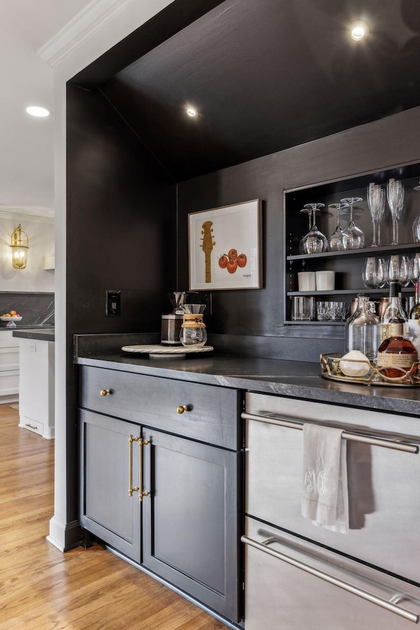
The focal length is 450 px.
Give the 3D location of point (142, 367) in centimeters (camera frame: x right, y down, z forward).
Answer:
(-26, 20, 172)

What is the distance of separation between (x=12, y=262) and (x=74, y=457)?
4794 millimetres

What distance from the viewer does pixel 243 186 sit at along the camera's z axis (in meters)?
2.22

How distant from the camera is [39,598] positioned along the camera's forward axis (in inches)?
66.2

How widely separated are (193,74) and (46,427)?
312 centimetres

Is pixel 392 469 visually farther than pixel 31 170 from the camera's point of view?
No

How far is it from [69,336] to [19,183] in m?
3.28

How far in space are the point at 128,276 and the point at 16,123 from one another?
1646mm

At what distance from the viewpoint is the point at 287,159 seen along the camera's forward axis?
203 cm

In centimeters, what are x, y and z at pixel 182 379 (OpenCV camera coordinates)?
(-10, 22, 157)

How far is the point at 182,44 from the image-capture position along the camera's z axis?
1831 millimetres

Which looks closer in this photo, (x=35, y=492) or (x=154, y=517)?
(x=154, y=517)

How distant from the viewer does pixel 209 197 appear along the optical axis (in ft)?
7.82

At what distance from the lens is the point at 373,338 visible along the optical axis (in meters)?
1.50

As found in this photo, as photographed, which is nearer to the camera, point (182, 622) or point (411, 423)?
point (411, 423)

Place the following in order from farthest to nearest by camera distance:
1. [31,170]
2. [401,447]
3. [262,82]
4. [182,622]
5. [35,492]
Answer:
[31,170] > [35,492] > [262,82] > [182,622] > [401,447]

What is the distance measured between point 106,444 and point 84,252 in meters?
0.89

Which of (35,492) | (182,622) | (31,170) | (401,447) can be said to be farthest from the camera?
(31,170)

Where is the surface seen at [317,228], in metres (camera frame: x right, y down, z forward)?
(0.47, -0.38, 1.99)

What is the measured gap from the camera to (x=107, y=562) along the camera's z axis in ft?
6.36

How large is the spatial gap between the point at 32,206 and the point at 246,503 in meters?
5.50

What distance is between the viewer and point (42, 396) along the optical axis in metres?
3.96

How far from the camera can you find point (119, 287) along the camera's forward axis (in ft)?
7.49
